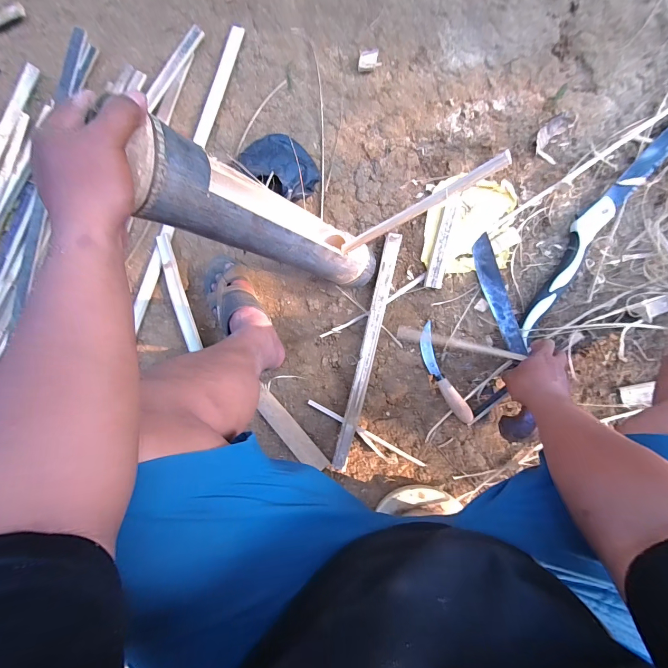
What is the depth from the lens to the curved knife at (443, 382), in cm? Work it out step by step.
Edges: (423, 328), (468, 426)
Actual size parallel to the image plane ≈ 21.1 cm
Apparent size = √((468 - 423)² + (426 - 328)²) = 108 px
Focal length ≈ 330 px
Distance = focal length × actual size / apparent size = 330 × 21.1 / 108 = 64.5 cm
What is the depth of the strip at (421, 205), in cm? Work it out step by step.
Edges: (342, 253), (510, 155)
Actual size parallel to the image plane ≈ 27.8 cm
Apparent size = √((510 - 342)² + (253 - 155)²) = 194 px
Distance = focal length × actual size / apparent size = 330 × 27.8 / 194 = 47.3 cm
